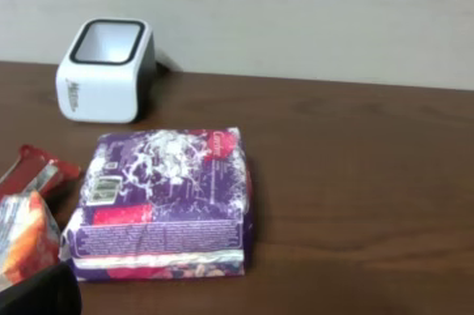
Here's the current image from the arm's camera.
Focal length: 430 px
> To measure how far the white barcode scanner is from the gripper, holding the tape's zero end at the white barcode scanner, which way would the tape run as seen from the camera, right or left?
right
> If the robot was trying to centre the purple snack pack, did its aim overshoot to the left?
no
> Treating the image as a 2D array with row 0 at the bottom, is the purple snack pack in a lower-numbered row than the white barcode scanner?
yes
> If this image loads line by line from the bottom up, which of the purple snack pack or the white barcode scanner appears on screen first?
the purple snack pack
